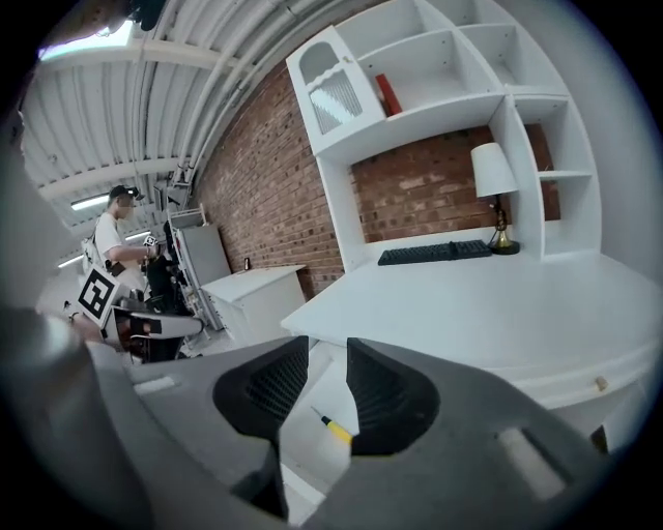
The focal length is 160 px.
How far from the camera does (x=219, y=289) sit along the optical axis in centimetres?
112.4

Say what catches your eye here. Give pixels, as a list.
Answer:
- screwdriver (335, 427)

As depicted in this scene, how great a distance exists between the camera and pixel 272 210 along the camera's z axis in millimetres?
1241

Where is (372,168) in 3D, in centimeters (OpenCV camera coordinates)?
(22.4, -49.3, 72.1)

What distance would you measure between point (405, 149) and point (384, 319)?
763mm

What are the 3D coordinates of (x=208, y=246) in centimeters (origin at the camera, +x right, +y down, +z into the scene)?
(-166.5, -22.8, 184.7)

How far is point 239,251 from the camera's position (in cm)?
182.3

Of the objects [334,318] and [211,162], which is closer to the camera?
[334,318]

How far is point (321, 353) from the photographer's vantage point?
0.437 meters

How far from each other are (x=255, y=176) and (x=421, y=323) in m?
1.583

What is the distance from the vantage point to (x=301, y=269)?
49.75 inches

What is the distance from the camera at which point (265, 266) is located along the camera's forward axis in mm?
1570

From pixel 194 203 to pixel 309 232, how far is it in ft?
10.929

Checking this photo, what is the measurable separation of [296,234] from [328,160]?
657 mm

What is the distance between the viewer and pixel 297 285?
114.4 centimetres

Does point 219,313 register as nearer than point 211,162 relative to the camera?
Yes

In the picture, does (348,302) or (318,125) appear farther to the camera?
(318,125)

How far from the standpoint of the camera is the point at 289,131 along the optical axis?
0.906 m
